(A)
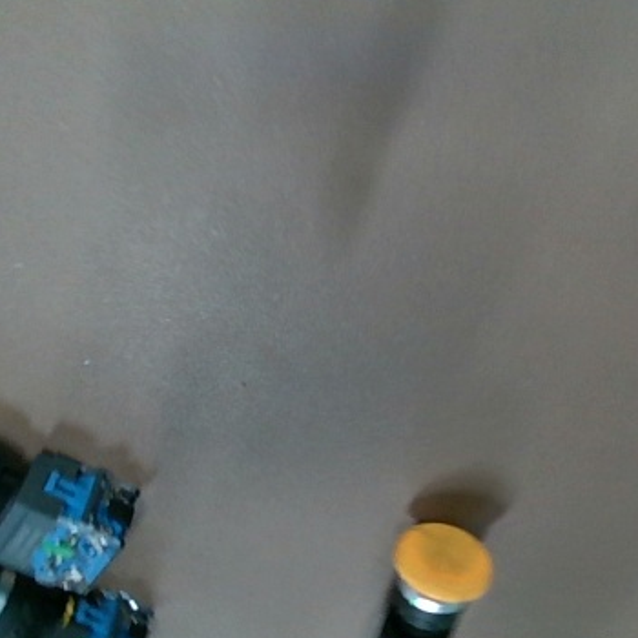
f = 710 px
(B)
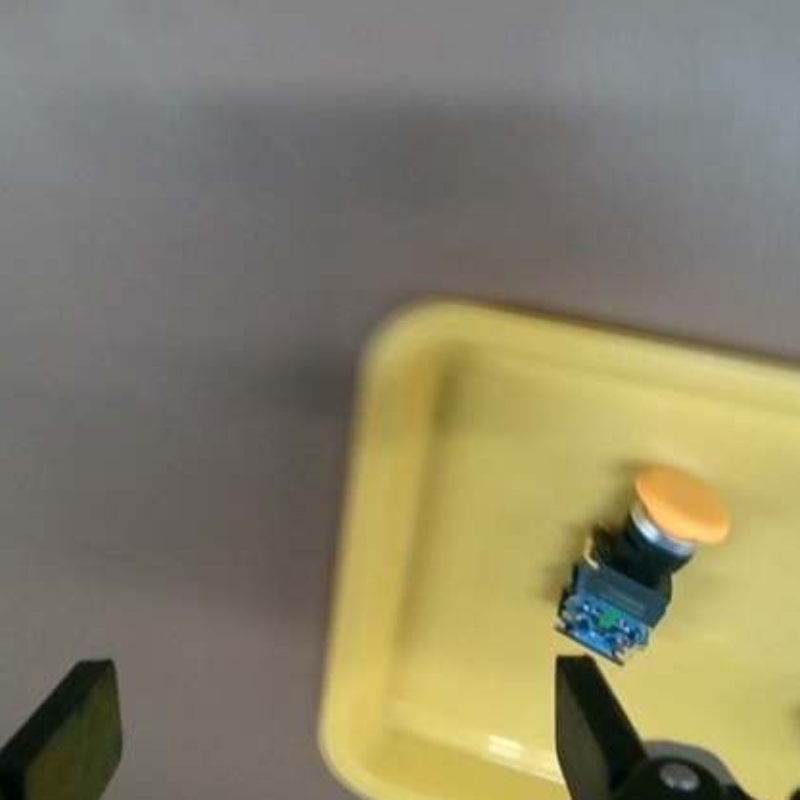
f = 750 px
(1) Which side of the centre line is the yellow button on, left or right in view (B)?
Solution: right
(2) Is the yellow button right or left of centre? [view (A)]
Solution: right
